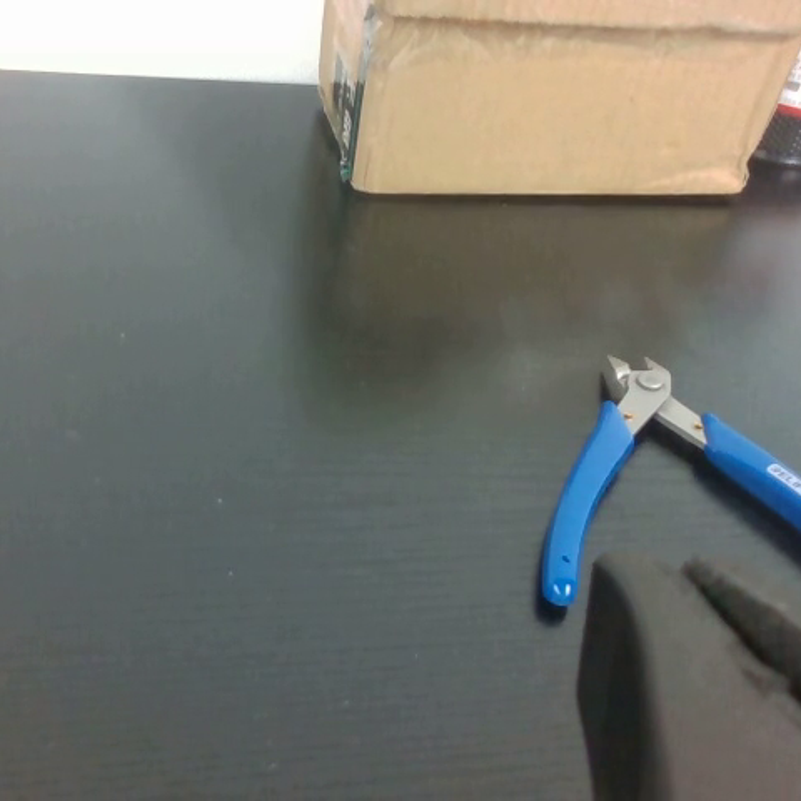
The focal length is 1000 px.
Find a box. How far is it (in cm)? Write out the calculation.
Position in the image: (558, 100)
Edge pixels: (319, 98), (780, 98)
Apparent size = 780 − 319 = 461 px
Real size ≈ 22.6 cm
Depth = focal length × real size ÷ apparent size = 1000 × 22.6 ÷ 461 = 49.0 cm
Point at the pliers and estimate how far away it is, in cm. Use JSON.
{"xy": [646, 392], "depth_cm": 35.5}
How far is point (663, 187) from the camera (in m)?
0.491
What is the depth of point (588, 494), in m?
0.312
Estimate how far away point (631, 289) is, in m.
0.419
